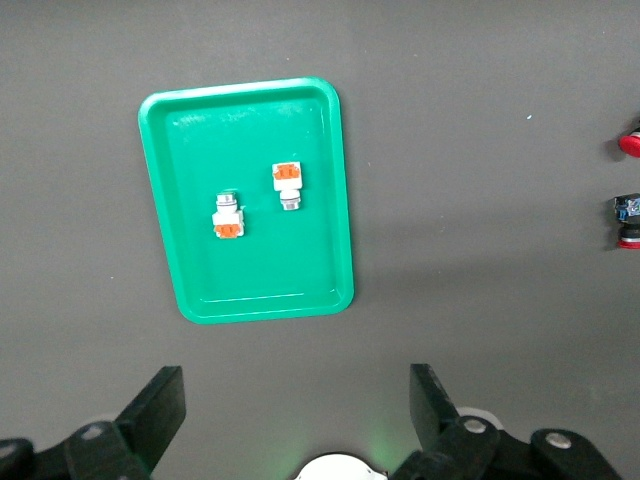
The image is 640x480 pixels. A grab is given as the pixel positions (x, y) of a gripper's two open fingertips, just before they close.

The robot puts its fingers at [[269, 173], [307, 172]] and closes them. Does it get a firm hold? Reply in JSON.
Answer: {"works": true}

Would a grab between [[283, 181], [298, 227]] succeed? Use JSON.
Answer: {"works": false, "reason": "finger_hits_object"}

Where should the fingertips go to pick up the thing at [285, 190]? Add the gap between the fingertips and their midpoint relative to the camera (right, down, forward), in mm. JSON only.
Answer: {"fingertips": [[269, 185], [309, 183]], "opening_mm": 57, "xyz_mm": [-47, -83, 545]}

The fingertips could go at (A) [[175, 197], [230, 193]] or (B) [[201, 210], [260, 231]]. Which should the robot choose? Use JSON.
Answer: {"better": "B", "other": "finger_hits_object"}

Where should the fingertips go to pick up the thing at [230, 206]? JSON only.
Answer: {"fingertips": [[209, 215], [250, 210]]}

